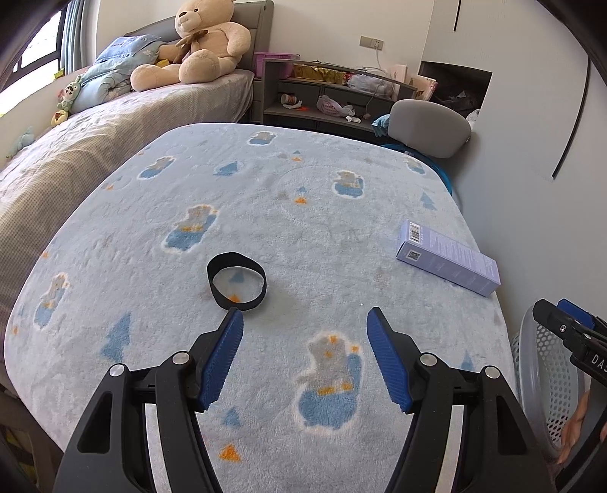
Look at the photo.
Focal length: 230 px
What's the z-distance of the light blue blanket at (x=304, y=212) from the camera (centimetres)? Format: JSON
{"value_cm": 30.0}
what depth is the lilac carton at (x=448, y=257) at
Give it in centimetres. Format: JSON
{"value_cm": 23.7}
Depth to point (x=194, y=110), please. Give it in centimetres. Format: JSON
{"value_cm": 73.8}
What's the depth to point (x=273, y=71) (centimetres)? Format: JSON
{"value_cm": 100.4}
